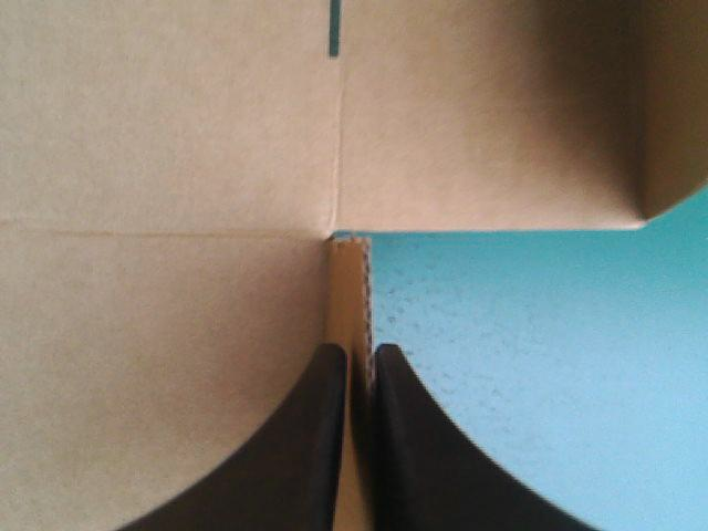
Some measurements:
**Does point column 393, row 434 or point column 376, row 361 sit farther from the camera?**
point column 376, row 361

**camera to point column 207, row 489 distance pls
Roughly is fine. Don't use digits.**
sixty-seven millimetres

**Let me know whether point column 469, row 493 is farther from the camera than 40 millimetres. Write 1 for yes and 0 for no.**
1

